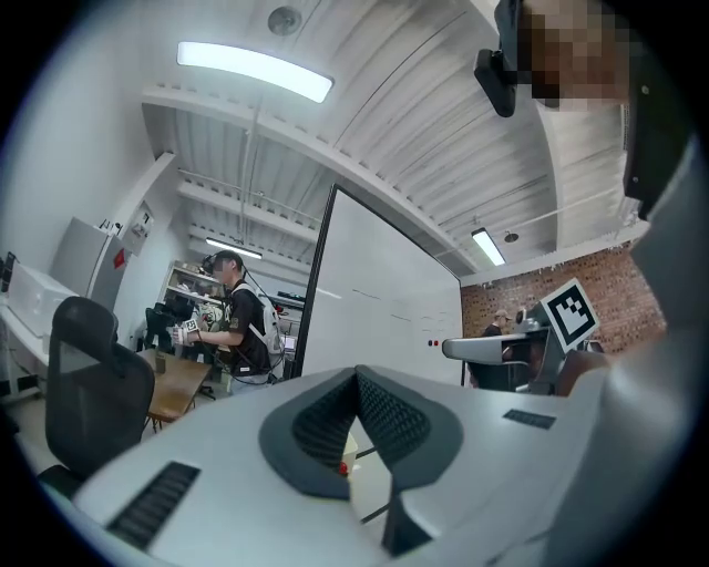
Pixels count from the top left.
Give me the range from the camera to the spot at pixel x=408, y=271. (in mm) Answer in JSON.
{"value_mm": 798}
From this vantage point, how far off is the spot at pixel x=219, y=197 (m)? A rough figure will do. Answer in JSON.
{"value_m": 2.20}
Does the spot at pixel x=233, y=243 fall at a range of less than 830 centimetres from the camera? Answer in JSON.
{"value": true}
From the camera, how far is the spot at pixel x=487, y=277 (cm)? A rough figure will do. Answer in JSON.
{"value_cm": 335}
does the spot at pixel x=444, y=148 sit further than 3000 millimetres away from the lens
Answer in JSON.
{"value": false}
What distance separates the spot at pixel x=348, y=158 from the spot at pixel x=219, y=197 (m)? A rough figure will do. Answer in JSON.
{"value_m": 2.27}
